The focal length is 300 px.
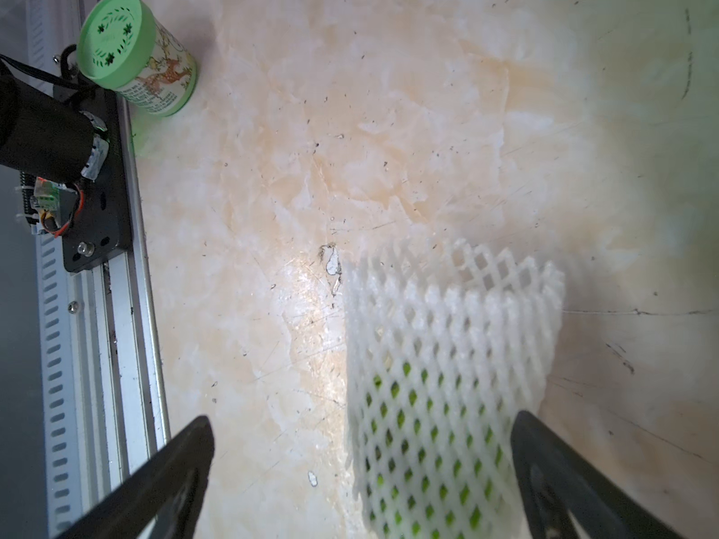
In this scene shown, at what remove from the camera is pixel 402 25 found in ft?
0.684

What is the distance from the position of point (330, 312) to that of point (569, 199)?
0.151 m

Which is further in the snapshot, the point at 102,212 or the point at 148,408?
the point at 102,212

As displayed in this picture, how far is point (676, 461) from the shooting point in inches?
5.57

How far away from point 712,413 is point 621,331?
0.149 ft

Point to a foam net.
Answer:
(448, 396)

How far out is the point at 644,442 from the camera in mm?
146

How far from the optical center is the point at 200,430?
91mm

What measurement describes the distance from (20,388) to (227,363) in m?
0.226

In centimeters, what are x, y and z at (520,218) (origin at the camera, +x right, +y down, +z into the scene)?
(9.1, -2.7, 17.3)

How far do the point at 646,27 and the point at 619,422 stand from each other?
7.74 inches

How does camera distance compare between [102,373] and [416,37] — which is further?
[102,373]

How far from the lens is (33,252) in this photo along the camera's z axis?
0.293m

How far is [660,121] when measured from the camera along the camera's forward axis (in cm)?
15.8

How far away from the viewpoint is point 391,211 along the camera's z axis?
0.195 metres

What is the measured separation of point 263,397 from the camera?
206mm

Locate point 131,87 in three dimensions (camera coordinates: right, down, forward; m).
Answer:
(-0.176, -0.131, 0.229)

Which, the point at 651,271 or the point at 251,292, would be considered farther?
the point at 251,292
